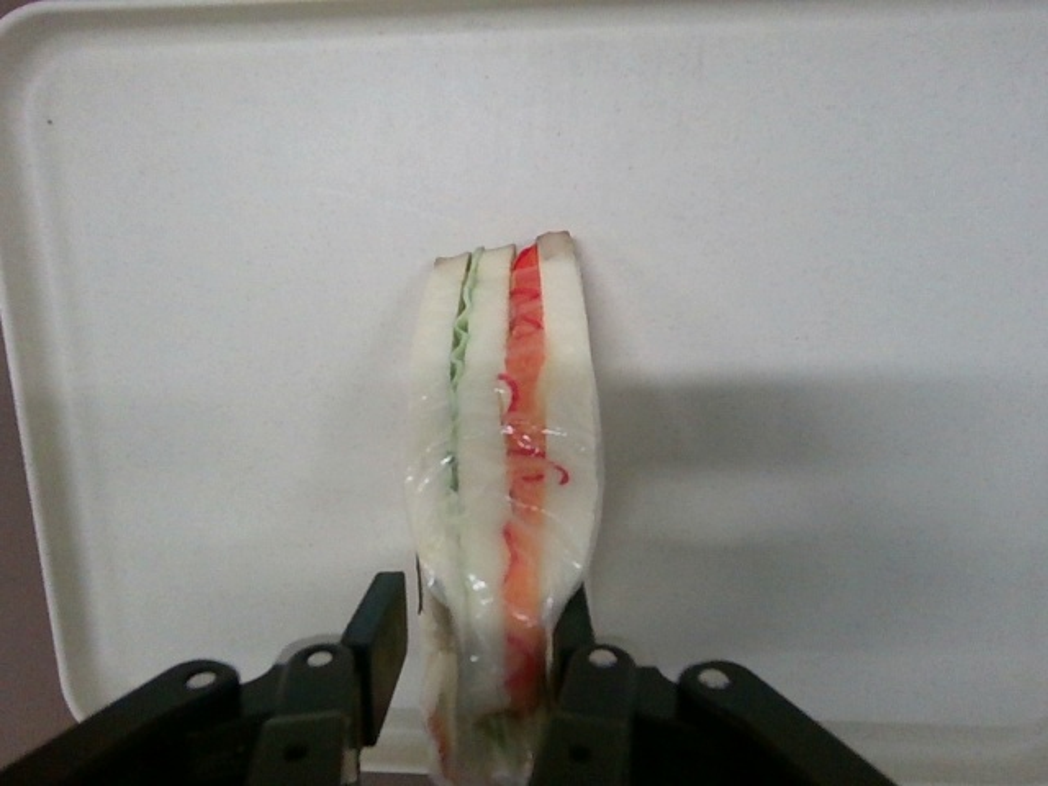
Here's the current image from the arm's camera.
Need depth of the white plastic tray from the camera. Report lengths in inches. Its depth is about 7.9 inches.
